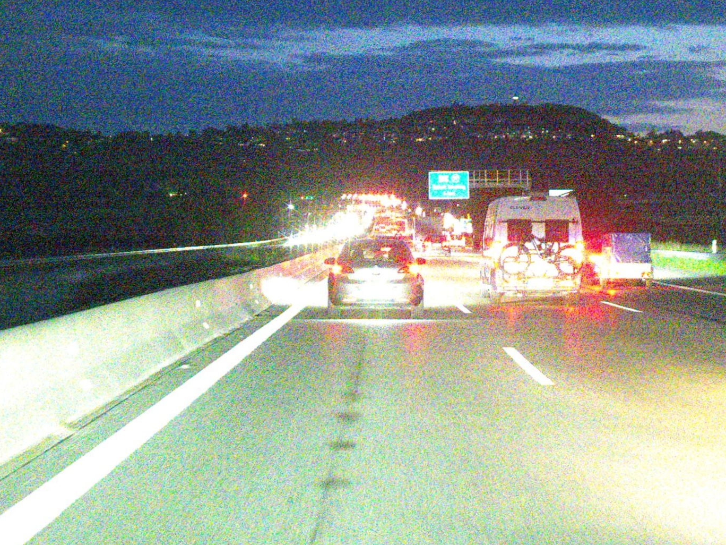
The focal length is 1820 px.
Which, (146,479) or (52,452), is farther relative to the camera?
(52,452)

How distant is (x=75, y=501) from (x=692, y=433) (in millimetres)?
5725

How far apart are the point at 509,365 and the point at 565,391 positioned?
142 inches

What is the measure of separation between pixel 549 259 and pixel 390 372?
19614 mm

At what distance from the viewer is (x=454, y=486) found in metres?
11.0

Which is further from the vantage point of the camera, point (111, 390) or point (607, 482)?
point (111, 390)

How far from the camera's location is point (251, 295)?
32.5m

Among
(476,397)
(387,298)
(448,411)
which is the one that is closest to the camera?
(448,411)

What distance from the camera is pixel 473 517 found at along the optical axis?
32.5 feet

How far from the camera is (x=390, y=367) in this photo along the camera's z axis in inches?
820

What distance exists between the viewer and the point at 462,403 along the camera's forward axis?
16.6 meters

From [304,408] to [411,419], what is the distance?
121 centimetres

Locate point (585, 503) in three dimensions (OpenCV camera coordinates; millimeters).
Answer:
(1275, 1314, 10408)

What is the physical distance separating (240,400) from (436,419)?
2.28 meters

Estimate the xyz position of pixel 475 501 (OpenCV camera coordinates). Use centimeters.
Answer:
(65, 131, 1047)

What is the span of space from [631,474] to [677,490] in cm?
65

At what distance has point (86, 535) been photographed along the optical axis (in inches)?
365

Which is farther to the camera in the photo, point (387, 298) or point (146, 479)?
point (387, 298)

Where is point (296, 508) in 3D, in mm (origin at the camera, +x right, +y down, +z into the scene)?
(-375, 1323, 10293)

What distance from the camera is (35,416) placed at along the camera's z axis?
13.0 metres

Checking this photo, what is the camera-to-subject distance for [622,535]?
30.7 feet

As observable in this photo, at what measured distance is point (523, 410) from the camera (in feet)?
52.4

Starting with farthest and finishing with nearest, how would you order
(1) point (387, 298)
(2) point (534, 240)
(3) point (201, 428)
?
(2) point (534, 240) > (1) point (387, 298) > (3) point (201, 428)
